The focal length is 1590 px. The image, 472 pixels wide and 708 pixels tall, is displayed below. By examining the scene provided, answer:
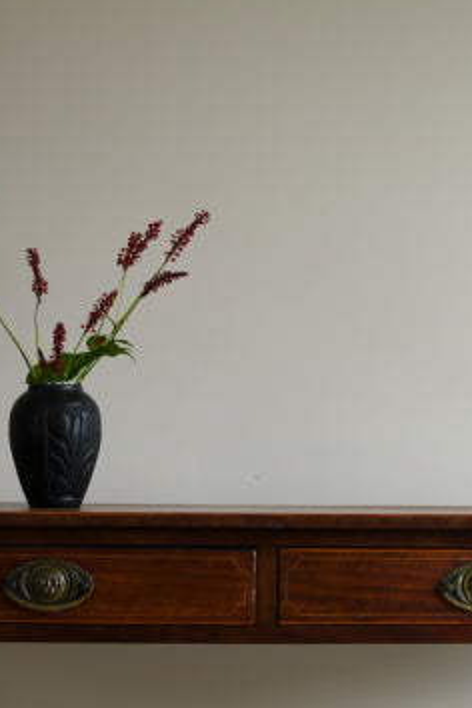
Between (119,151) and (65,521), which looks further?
(119,151)

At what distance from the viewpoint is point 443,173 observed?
8.72 feet

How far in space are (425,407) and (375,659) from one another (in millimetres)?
422

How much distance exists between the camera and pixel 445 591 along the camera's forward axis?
6.81 feet

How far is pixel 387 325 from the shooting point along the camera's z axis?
2.63 meters

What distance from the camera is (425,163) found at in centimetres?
266

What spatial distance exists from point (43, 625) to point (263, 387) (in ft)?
2.27

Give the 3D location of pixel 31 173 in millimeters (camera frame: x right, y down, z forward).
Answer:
(-333, -291, 2636)

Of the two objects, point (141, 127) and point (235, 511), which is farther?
point (141, 127)

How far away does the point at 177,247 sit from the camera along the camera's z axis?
2.44m

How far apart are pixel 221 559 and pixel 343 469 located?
563 mm

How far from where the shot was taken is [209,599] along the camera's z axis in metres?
2.07

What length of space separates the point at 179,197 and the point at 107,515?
753 mm

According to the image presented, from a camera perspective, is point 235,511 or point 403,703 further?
point 403,703

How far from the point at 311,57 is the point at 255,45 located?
9 cm

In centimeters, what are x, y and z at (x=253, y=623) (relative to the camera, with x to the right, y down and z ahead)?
(2, 35, 208)

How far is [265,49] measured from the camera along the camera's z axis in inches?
105

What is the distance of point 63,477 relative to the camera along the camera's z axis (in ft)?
7.24

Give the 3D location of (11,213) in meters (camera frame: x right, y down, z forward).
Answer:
(-0.37, -0.23, 2.63)

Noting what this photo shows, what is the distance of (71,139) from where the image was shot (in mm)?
2644

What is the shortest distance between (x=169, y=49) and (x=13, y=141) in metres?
0.29
